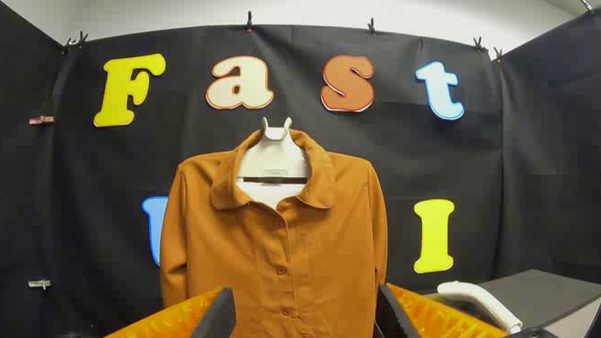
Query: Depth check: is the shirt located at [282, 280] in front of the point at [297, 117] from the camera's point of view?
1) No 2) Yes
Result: 2) Yes
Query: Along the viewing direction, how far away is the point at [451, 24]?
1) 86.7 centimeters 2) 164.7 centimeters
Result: 2) 164.7 centimeters
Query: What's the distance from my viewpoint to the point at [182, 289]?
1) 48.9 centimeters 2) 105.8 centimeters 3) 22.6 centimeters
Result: 1) 48.9 centimeters
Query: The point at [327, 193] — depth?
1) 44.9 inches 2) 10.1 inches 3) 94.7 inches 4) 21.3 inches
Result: 4) 21.3 inches
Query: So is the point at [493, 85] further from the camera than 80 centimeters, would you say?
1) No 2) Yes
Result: 2) Yes
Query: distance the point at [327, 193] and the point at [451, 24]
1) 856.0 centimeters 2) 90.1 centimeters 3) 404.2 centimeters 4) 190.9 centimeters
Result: 4) 190.9 centimeters
